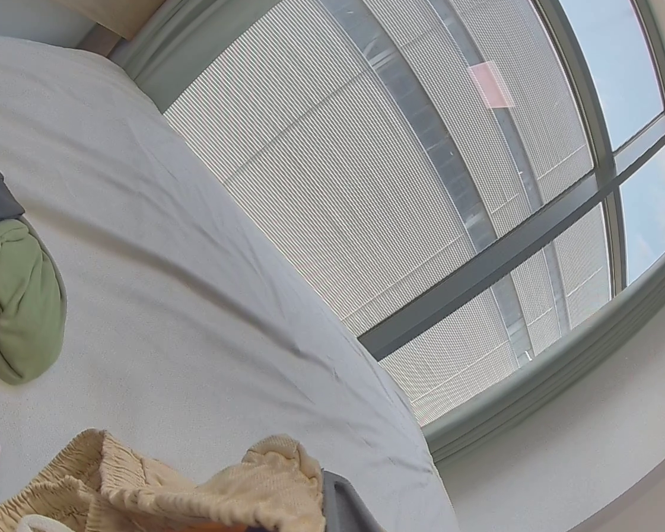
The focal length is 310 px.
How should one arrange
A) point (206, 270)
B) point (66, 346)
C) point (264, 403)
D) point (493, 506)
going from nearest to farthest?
point (66, 346)
point (264, 403)
point (206, 270)
point (493, 506)

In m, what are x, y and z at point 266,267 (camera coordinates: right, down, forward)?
(-0.184, 0.001, 0.847)

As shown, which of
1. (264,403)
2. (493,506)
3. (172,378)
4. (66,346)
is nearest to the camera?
(66,346)

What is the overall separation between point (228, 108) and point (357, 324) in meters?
1.114

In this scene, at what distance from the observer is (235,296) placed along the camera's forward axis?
1.783 feet

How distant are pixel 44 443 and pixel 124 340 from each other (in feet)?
0.452

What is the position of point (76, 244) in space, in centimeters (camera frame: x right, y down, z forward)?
(-28.1, -3.5, 27.7)

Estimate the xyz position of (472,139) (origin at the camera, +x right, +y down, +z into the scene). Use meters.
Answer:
(0.610, -0.563, 1.275)

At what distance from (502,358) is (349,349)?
1.157 metres

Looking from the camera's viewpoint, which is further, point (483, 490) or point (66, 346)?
point (483, 490)

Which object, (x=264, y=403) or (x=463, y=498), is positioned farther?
(x=463, y=498)

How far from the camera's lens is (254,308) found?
22.92 inches

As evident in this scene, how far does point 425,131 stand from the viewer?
123.3cm

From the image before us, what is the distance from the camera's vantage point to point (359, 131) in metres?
1.184

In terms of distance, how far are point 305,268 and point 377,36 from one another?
990 millimetres

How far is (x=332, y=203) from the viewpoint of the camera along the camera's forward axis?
1275mm

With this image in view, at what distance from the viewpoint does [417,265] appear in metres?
1.455

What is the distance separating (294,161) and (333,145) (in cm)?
16.3

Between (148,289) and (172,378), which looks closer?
(172,378)

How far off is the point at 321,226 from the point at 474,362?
1.174m

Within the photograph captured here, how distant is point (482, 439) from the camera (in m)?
1.683

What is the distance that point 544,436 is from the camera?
5.084 feet

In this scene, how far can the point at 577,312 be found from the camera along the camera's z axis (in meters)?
1.660
